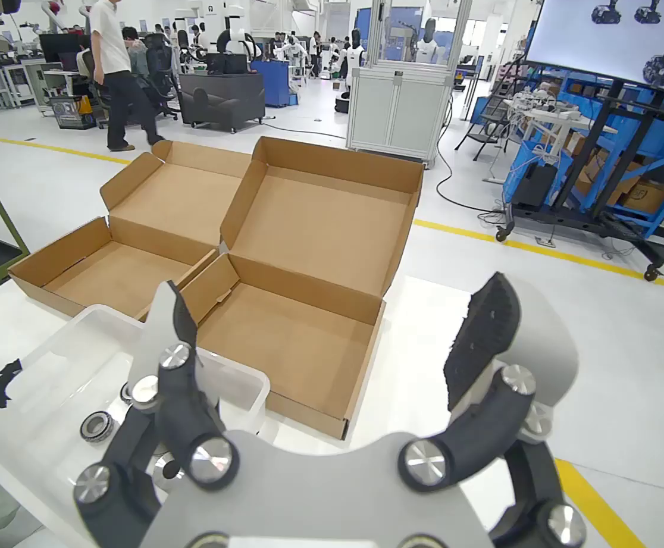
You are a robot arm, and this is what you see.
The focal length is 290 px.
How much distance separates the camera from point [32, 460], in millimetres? 325 mm
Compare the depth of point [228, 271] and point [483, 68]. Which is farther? Point [483, 68]
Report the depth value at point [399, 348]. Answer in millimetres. 477 mm
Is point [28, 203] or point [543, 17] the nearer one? Point [543, 17]
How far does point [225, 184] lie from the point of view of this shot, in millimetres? 653 mm
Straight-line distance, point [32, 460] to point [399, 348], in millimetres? 524 mm
